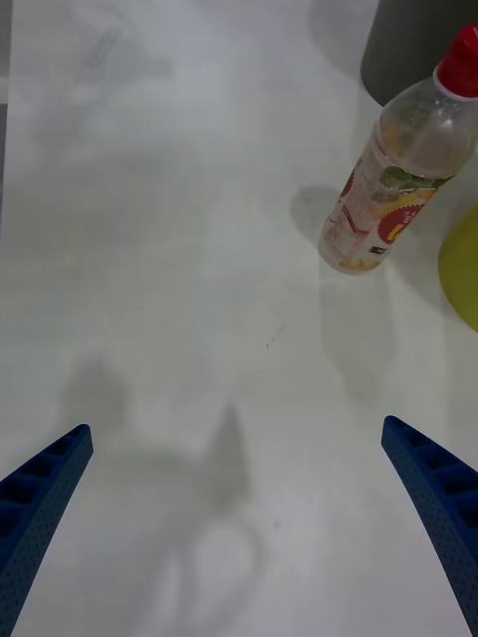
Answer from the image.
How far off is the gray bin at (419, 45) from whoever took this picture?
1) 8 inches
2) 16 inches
2)
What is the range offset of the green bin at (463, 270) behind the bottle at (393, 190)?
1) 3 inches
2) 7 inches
1)
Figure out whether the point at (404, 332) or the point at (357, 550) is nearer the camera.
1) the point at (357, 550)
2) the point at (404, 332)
1)
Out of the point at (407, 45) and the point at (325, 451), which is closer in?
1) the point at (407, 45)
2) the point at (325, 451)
2)
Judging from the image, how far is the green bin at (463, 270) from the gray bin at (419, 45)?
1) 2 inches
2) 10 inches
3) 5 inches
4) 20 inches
2)
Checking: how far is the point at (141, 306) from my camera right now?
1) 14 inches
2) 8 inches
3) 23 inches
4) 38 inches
1)
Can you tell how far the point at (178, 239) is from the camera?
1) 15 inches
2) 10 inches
1)
